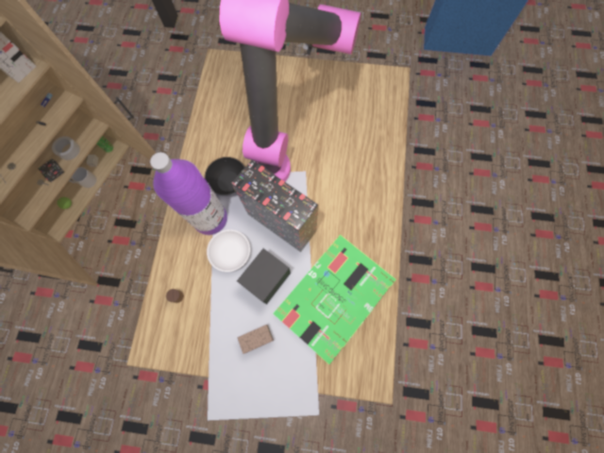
Along the camera's viewing axis, the box located at x=264, y=276 is 0.75 m out.
Out of the bowl located at x=223, y=175 and the bottle located at x=188, y=193, closest to the camera is the bottle.
The segment joining the bottle located at x=188, y=193 and the surface at x=553, y=423 has a length of 1.80 m.
The surface at x=553, y=423 sits 1.50 m from the camera.
